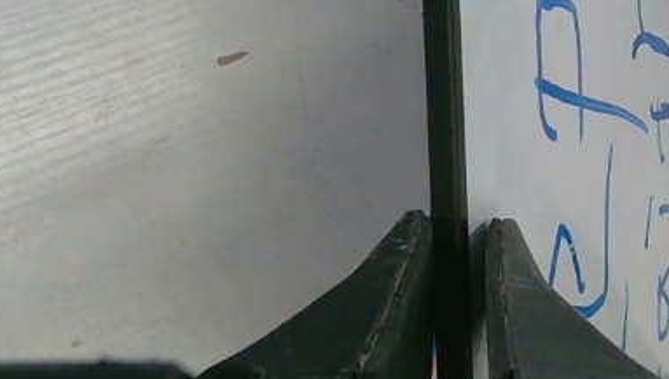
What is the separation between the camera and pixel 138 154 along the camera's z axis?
0.313 meters

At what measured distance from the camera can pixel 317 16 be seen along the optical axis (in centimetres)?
32.8

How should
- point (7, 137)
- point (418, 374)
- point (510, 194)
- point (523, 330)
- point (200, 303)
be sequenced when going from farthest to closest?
point (200, 303)
point (7, 137)
point (510, 194)
point (418, 374)
point (523, 330)

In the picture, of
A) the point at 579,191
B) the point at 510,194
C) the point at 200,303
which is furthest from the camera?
the point at 200,303

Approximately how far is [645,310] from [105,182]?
0.675ft

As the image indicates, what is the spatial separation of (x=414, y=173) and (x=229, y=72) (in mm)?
92

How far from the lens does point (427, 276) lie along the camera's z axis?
0.120 metres

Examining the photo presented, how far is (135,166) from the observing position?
0.313m

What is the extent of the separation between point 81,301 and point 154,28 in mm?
108

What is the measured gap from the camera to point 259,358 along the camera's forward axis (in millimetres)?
84

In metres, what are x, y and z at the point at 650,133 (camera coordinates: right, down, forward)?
(0.109, -0.019, 0.247)

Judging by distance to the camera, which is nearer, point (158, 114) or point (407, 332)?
point (407, 332)

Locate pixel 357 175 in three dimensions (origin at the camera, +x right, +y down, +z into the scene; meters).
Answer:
(0.011, -0.006, 0.337)

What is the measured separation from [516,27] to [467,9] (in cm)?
2.3

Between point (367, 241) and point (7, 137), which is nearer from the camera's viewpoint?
point (7, 137)

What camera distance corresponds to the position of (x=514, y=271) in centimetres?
10.7

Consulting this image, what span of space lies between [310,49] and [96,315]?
13.4cm

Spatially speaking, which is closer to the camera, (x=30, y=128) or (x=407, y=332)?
(x=407, y=332)

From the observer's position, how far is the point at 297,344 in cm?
8.7

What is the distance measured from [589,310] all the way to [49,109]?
0.213 meters

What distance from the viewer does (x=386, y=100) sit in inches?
13.36

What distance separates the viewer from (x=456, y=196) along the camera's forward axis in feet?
0.438

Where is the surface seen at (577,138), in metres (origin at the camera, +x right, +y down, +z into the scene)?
(0.062, -0.013, 0.187)
